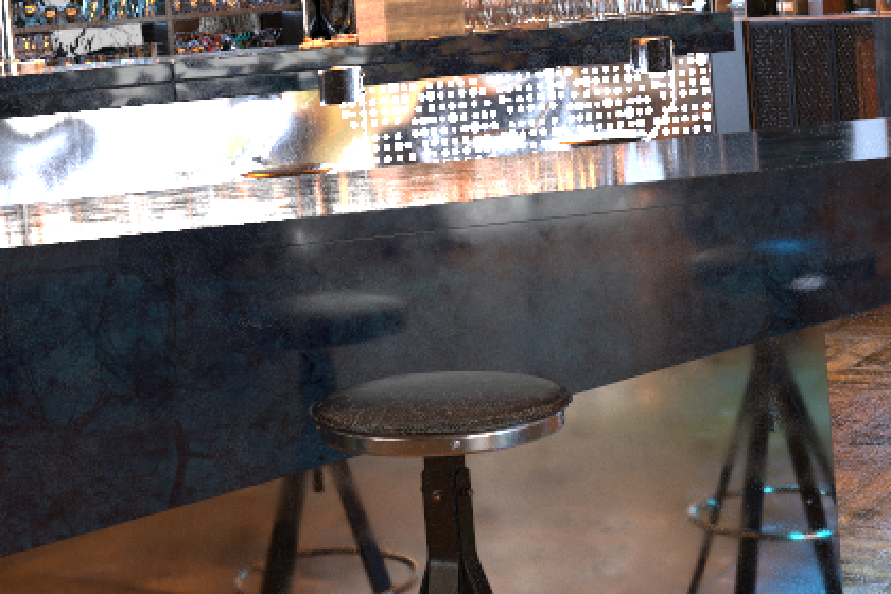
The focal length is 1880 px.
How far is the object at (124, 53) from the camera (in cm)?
951.9
